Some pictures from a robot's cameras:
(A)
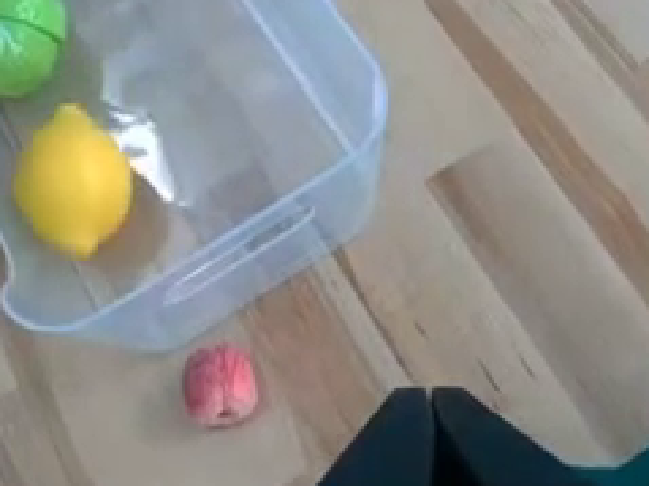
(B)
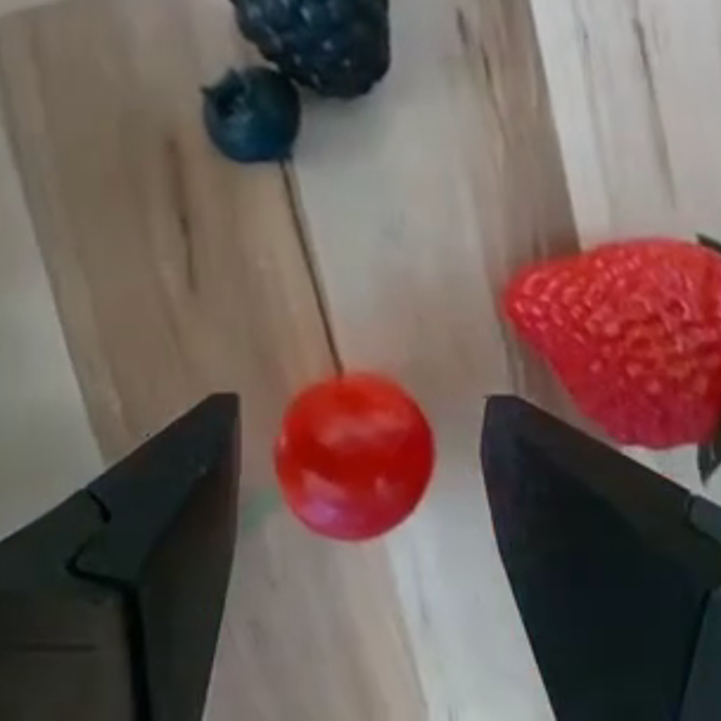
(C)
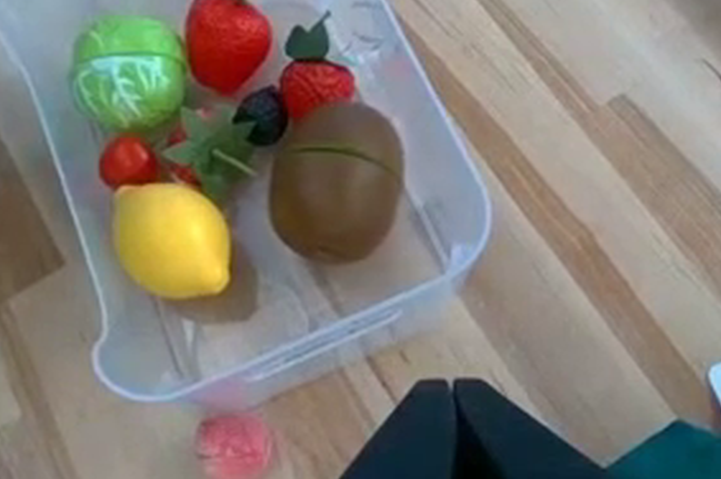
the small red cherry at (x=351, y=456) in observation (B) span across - 2.3 cm
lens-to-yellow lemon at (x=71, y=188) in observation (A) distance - 33.8 cm
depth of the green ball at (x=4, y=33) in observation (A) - 36.4 cm
